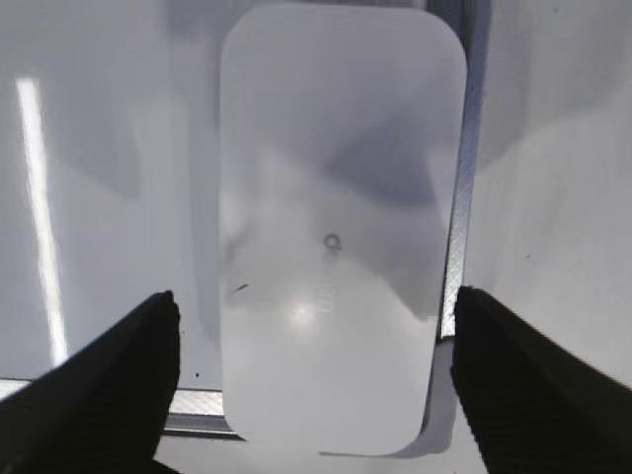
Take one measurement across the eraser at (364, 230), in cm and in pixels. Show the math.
Physical size: about 6.2 cm
Endpoints: (220, 223), (446, 235)
Size in pixels = sqrt((446 - 220)^2 + (235 - 223)^2) = 226 px
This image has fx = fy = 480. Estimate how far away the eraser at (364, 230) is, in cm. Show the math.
Distance from the camera = focal length * physical size / size in pixels = 480 * 6.2 / 226 = 13.2 cm
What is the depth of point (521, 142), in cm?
16.1
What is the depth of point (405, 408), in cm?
14.7
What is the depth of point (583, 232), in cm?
16.9
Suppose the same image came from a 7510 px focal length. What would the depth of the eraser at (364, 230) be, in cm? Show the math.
Distance from the camera = focal length * physical size / size in pixels = 7510 * 6.2 / 226 = 206.0 cm
